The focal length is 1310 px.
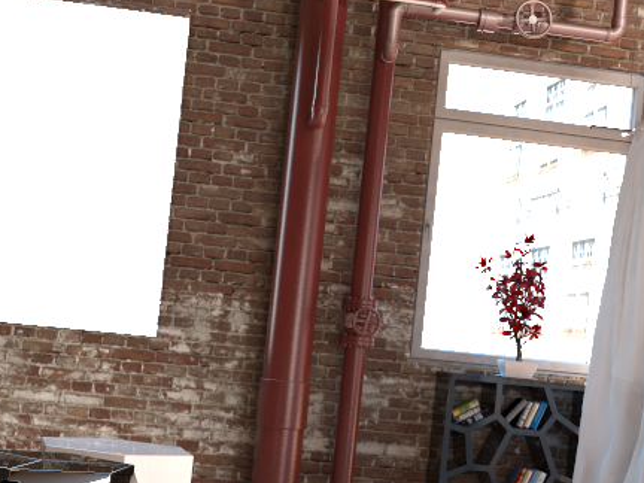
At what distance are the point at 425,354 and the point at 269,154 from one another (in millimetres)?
1438

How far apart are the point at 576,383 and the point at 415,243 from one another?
1.21 meters

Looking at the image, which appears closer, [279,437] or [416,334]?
[279,437]

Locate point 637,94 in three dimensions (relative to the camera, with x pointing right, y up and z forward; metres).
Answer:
(1.85, 0.86, 7.74)

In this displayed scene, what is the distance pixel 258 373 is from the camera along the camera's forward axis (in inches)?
285

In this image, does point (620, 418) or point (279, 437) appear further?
point (279, 437)

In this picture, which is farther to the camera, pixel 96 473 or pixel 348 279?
pixel 348 279

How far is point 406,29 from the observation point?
294 inches

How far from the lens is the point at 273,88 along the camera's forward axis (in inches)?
289

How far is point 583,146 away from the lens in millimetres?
7671

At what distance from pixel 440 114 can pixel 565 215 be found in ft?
3.10

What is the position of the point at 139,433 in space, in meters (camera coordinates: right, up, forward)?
(-0.99, -1.04, 7.13)

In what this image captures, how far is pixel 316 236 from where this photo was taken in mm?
7043

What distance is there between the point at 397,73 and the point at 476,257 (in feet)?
3.74

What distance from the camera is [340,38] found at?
715 cm

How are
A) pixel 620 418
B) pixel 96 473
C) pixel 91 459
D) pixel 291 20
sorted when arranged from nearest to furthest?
pixel 96 473, pixel 91 459, pixel 620 418, pixel 291 20

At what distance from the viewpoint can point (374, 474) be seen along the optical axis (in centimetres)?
730

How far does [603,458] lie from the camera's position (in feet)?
20.0

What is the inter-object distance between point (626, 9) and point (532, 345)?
195 cm

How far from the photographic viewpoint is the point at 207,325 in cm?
722

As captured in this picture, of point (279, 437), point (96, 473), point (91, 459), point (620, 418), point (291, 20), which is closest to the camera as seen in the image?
point (96, 473)

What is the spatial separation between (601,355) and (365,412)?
1645mm

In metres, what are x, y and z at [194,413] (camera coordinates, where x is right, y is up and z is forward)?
(-0.69, -0.94, 7.18)
